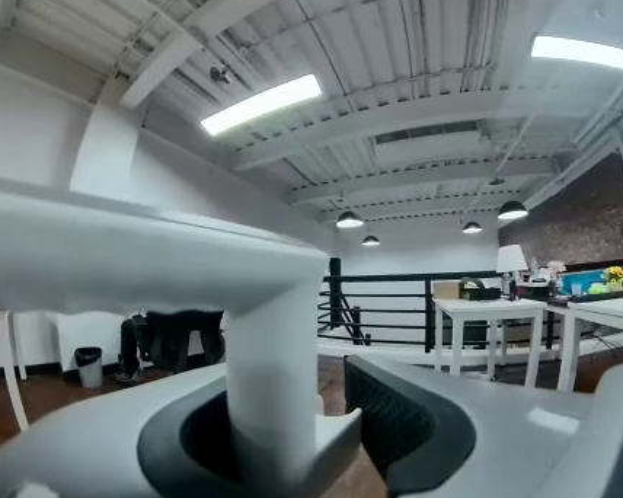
Find which of point column 440, row 139 and point column 459, row 277 lies farther from the camera. -> Point column 440, row 139.
Give the depth of point column 390, row 208 relative to the camera. -> 19.0 ft.
How long would a straight line from point column 449, row 178 to point column 162, row 144 be? -> 15.3 ft.
Where along the depth axis is point column 306, row 216, counting from the camera? -> 18.9 ft.
